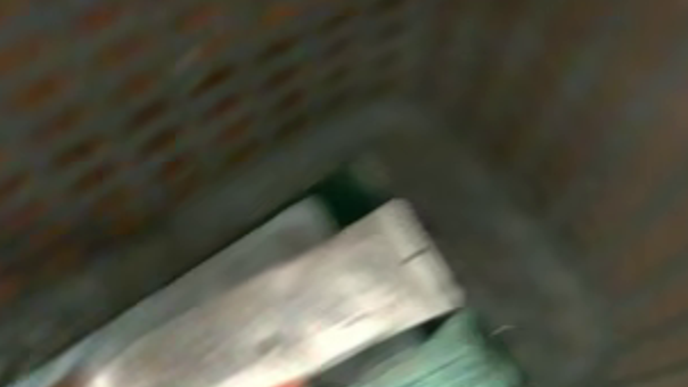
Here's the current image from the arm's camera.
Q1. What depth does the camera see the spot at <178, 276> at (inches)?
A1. 17.2

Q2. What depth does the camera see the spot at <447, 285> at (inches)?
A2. 17.1

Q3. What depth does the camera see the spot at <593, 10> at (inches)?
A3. 13.2

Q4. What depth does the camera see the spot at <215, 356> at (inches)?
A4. 14.9

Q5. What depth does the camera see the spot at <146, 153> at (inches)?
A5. 15.6

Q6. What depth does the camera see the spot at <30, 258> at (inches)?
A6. 15.9

